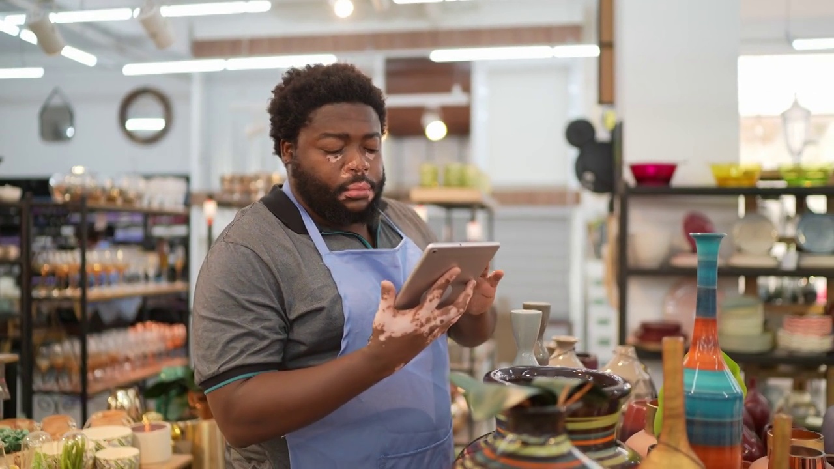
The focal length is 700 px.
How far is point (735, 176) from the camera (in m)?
3.879
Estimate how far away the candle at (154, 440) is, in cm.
231.8
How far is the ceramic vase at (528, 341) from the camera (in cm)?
162.3
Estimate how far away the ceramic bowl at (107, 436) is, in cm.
221.9
